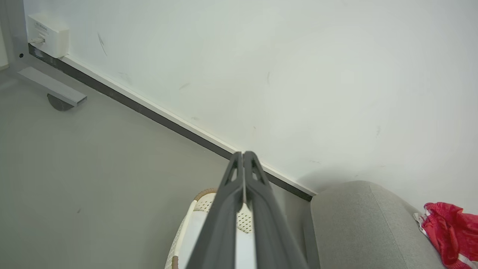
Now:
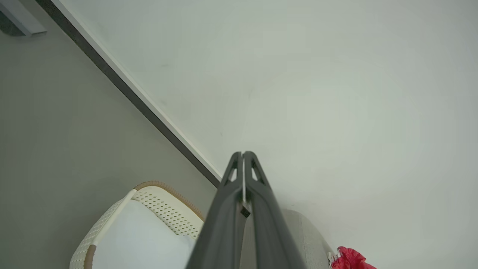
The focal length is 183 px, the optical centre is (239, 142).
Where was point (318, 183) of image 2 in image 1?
[376, 143]
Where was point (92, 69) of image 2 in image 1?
[130, 113]
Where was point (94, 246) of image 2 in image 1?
[176, 257]
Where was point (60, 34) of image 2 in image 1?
[97, 95]
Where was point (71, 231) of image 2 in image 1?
[157, 250]
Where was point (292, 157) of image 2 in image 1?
[337, 125]
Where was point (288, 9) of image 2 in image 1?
out of view
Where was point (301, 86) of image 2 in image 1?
[318, 48]
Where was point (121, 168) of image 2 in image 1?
[180, 187]
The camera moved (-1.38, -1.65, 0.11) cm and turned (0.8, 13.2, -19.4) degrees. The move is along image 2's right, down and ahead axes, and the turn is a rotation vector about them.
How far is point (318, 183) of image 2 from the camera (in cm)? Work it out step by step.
Same point in image 1: (376, 143)
Lens distortion: small
Corrected for the turn = (376, 143) rotated by (-0.8, -13.2, 19.4) degrees = (313, 179)
Parallax in x = 313 − 318 = -5 px, too small to triangulate
Depth ≈ 74.9 cm
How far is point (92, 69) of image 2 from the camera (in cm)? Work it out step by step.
Same point in image 1: (130, 113)
Lens distortion: too large to triangulate
Depth ≈ 55.4 cm
